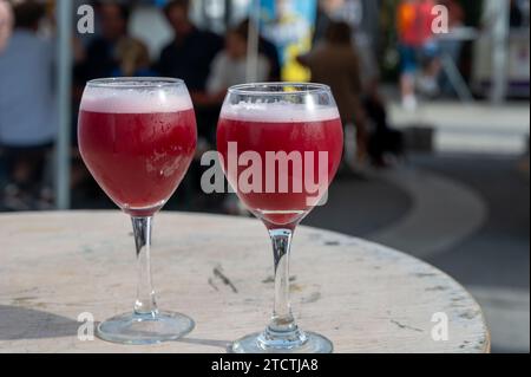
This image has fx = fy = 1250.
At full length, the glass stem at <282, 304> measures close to 7.6 centimetres.
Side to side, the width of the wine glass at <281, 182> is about 6.6 centimetres.
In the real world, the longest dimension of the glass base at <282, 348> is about 6.8 centimetres.
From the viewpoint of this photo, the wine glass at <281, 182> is 81.7 centimetres away.
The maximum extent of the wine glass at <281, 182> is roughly 17.5 centimetres.
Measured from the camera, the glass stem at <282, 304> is 82.4 centimetres away.
